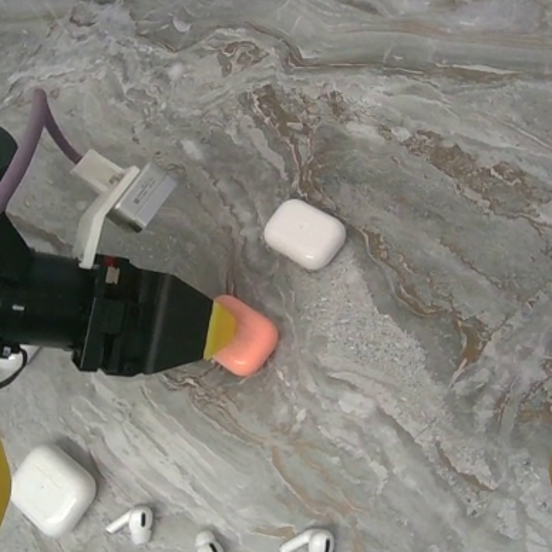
I'm teleoperating. How do I nudge the gripper in its own frame to get to the white stemmed earbud at <317, 539>, in meters? Reply in plain English.
Measured from the fingertips in the gripper frame, the white stemmed earbud at <317, 539> lies 0.024 metres right, 0.225 metres down and 0.144 metres forward.
